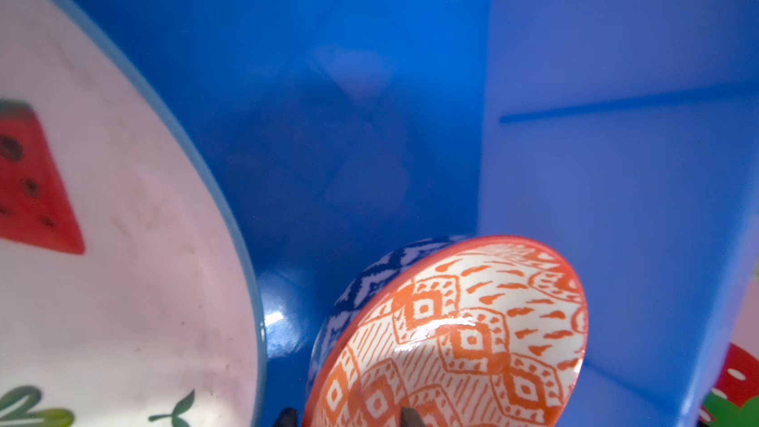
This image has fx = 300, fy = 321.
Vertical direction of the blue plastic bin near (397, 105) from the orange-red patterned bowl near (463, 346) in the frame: up
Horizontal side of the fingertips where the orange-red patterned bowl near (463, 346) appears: right
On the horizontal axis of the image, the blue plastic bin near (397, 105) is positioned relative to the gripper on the right.
